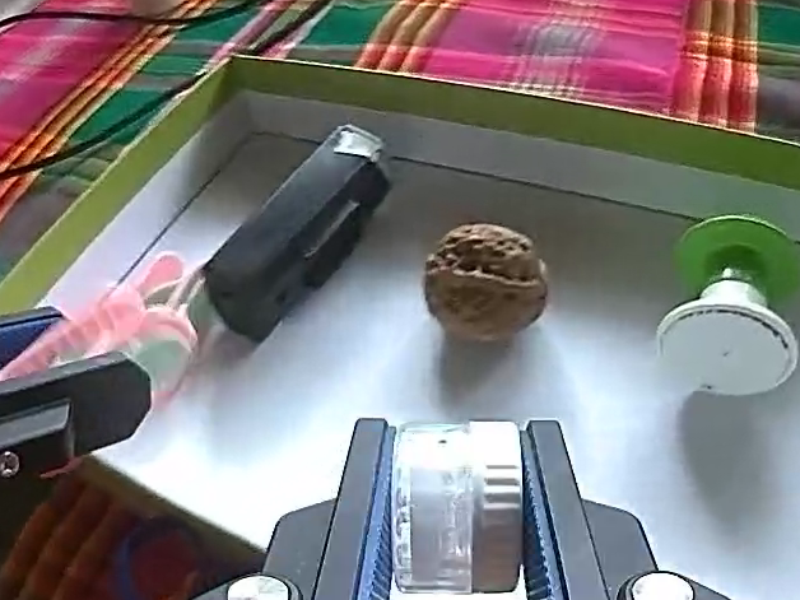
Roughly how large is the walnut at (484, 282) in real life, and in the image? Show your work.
True size ≈ 3.0 cm
Edge pixels: (424, 282), (547, 282)
Size in pixels = 547 − 424 = 123 px
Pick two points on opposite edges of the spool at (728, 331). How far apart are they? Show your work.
True size ≈ 4.3 cm
Edge pixels: (726, 394), (732, 215)
Size in pixels = √((732 − 726)² + (394 − 215)²) = 179 px
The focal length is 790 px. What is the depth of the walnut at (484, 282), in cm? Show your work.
Depth = focal length × true size ÷ size in pixels = 790 × 3.0 ÷ 123 = 19.3 cm
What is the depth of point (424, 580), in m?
0.110
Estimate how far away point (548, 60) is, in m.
0.294
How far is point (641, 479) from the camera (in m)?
0.171
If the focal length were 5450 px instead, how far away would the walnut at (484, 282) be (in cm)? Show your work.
Depth = focal length × true size ÷ size in pixels = 5450 × 3.0 ÷ 123 = 132.9 cm
